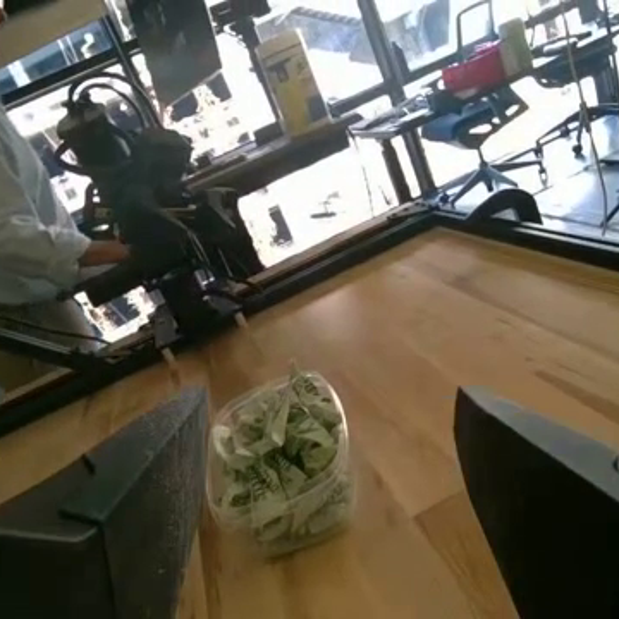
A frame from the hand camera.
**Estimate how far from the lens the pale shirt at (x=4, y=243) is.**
Roughly 937 millimeters.

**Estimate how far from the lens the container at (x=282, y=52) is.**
Roughly 1176 millimeters.

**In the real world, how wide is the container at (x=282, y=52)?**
Roughly 96 millimeters.

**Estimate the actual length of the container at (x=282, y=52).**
Roughly 201 millimeters.

